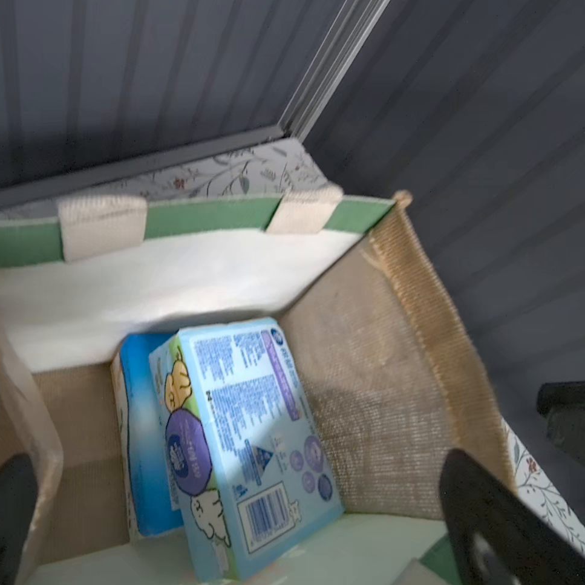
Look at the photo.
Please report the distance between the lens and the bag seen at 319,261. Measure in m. About 0.287 meters.
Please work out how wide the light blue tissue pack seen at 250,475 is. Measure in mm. I'd put it at 106 millimeters.
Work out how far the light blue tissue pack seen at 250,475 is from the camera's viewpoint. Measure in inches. Depth: 9.9 inches.
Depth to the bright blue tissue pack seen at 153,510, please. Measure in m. I'd say 0.274 meters.
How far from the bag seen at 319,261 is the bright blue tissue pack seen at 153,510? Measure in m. Somewhere around 0.194 meters.
